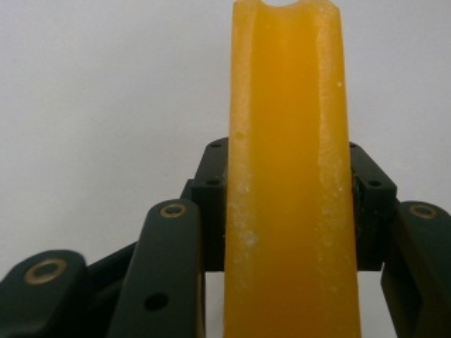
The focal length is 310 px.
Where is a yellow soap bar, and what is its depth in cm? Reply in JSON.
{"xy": [291, 266], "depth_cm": 7.4}
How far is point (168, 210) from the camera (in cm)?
7.8
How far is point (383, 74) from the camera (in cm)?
20.0
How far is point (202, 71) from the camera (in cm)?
19.2
